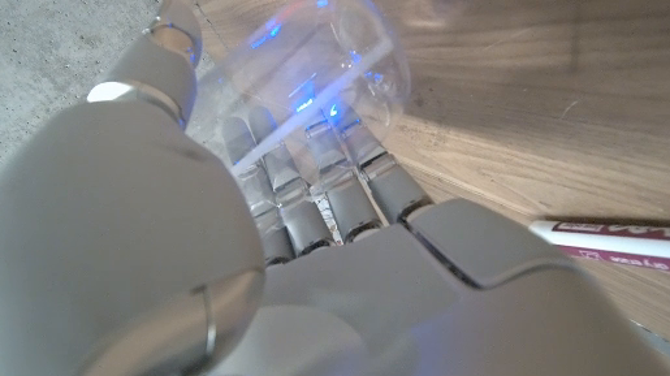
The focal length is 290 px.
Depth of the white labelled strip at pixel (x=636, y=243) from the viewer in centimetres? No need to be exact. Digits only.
14

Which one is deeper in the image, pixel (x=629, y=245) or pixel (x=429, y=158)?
pixel (x=429, y=158)

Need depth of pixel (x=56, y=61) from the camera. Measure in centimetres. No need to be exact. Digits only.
55

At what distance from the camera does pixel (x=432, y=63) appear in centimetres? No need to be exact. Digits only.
17

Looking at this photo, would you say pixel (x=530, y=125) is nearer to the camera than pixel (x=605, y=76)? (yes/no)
no

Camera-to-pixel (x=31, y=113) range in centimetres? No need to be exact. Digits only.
55

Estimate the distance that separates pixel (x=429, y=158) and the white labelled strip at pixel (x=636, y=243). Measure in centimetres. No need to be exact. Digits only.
13

